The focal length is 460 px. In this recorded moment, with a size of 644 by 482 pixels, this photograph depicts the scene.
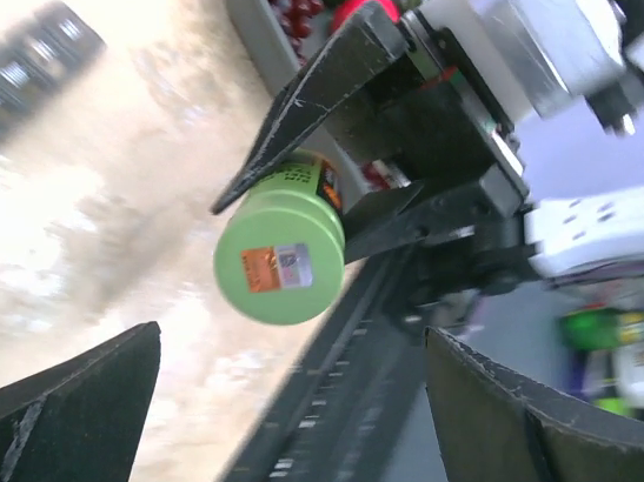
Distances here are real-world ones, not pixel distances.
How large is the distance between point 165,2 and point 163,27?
27 mm

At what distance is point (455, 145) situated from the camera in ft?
0.63

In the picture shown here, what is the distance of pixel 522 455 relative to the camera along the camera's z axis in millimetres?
78

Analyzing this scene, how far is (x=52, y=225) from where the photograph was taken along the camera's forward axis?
309mm

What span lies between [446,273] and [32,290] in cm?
41.2

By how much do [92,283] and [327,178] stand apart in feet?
0.64

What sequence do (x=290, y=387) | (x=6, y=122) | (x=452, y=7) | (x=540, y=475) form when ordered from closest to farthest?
1. (x=540, y=475)
2. (x=452, y=7)
3. (x=6, y=122)
4. (x=290, y=387)

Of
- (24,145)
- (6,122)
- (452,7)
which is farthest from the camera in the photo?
(24,145)

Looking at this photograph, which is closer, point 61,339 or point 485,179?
point 485,179

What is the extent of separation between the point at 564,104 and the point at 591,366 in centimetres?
80.3

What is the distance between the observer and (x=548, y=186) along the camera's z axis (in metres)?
0.76

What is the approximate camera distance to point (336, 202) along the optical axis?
0.21 m

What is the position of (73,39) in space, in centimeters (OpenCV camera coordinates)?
(-17.7, -14.4, 32.7)

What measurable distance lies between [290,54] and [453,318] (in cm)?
37.8

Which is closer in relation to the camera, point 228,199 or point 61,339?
point 228,199

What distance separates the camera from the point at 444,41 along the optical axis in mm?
174

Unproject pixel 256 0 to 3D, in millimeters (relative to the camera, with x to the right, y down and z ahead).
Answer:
(-59, -214, 413)

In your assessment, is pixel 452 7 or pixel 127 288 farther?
pixel 127 288

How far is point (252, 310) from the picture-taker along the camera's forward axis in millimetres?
179

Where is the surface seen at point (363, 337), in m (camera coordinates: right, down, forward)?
(0.043, 0.103, 0.482)

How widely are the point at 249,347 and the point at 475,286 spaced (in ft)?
0.87

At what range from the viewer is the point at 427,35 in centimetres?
17.7

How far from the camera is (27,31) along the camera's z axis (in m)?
0.31
